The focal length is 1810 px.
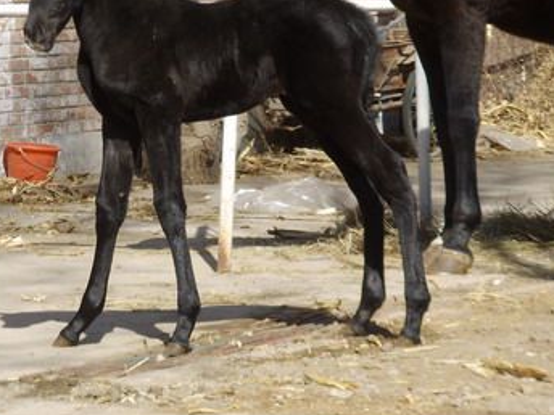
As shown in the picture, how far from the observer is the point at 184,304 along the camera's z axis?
7.07 metres

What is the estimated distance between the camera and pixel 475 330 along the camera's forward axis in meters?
7.39

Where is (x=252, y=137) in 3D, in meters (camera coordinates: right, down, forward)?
(-0.21, -0.60, 15.44)

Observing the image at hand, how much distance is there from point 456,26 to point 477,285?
1.27 m

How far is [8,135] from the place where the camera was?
45.6ft

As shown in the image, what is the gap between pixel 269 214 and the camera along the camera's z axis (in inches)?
458

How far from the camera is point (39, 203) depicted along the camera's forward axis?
41.5 feet

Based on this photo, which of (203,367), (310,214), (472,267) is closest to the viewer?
(203,367)

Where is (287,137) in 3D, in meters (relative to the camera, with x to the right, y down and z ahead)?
(0.09, -0.61, 15.70)

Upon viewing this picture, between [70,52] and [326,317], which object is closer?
[326,317]

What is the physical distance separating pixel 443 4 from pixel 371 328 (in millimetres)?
2078

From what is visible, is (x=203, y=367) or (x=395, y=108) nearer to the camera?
(x=203, y=367)

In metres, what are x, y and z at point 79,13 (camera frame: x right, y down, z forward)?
(-0.79, -0.77, 7.20)

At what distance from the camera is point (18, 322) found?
7.89 meters

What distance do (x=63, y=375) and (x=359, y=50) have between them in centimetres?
174

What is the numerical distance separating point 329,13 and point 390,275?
6.69ft

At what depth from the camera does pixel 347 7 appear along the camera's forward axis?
285 inches

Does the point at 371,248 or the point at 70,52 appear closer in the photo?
the point at 371,248

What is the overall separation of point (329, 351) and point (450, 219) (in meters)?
2.21

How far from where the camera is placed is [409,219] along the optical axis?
7.22 m

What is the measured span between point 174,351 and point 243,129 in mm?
8239

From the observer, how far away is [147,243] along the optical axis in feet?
34.0

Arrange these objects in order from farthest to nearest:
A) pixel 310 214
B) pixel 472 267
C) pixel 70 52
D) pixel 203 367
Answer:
pixel 70 52 > pixel 310 214 > pixel 472 267 > pixel 203 367
